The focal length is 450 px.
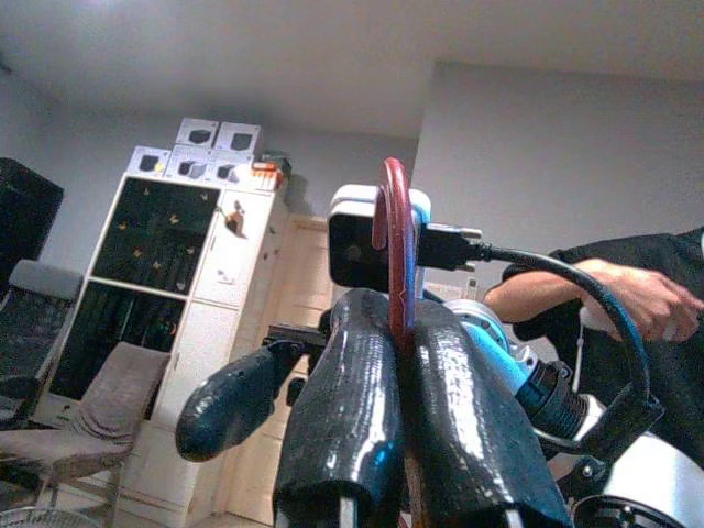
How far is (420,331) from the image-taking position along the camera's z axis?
7.7 cm

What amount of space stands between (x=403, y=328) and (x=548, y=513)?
0.034 meters

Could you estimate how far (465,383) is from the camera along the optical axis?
65 millimetres

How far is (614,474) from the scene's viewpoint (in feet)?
0.843

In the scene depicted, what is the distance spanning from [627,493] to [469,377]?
251 millimetres

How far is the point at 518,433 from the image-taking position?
0.202 ft

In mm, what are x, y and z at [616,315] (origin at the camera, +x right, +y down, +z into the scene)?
(92, 18, 154)

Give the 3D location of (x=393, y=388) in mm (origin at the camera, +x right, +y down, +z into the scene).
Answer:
(6, 18, 64)

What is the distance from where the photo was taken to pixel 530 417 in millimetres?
295

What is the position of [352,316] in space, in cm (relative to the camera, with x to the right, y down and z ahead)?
(0.0, 0.9, 7.7)

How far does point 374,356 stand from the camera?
66 millimetres

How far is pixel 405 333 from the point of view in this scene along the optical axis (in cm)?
7.7

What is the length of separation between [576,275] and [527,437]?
0.375 feet

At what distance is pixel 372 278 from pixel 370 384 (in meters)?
0.147

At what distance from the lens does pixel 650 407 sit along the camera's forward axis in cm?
16.3

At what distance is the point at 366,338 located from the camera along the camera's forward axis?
0.231 feet

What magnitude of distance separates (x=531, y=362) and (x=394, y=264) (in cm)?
26.1
